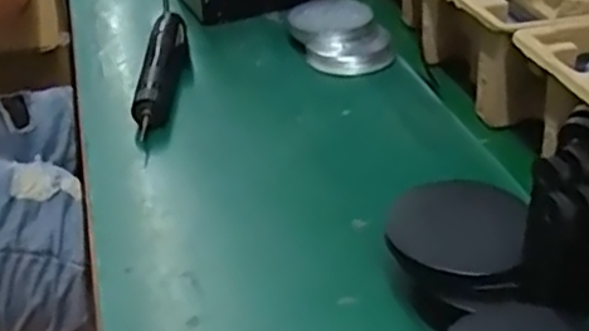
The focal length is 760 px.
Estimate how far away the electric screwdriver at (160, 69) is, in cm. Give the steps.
Edge pixels: (176, 12), (141, 142)
Actual span across the view ~ 14.2 cm
Span in the image = sqrt((176 - 141)**2 + (142 - 12)**2) = 135 px
Depth = focal length * actual span / span in the image = 760 * 14.2 / 135 = 79.9 cm
